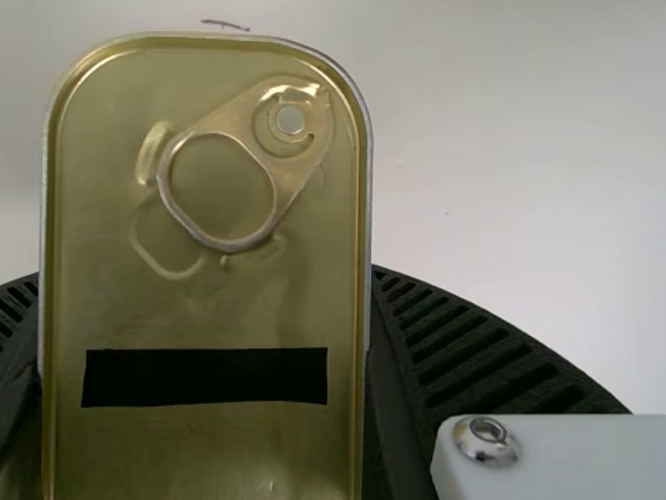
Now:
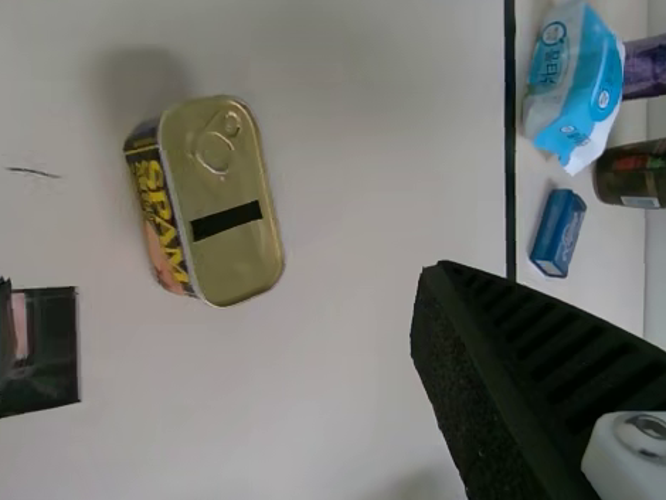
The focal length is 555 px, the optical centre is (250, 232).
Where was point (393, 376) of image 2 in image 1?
[656, 303]
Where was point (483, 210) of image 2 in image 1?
out of view
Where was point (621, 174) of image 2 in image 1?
out of view
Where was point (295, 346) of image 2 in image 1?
[517, 245]
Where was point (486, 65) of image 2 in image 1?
out of view
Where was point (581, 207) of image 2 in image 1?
out of view
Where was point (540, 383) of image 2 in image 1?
on the gripper
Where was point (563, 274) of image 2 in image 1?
out of view
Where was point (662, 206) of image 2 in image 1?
out of view
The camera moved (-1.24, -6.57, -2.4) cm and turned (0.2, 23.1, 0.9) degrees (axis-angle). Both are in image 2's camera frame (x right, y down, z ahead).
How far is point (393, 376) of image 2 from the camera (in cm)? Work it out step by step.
Match in image 1: (656, 303)
Lens distortion: small
With the camera's turn undone = (656, 303) rotated by (-0.2, -23.1, -0.9) degrees = (380, 289)
Shift in y = 289 - 376 = -87 px
Pixels from centre = 289 - 232 = 57 px
Depth = (focal length * move down - pixels from centre * move ahead) / shift = (555 * (-6.57) - 57 * (-2.4)) / (-87) = (-3646.35 - (-136.8)) / (-87) = -3509.55 / (-87) = 40.3 cm
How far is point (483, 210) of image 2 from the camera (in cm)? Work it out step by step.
Match in image 1: out of view, so can't triangulate
Estimated depth: about 46.2 cm
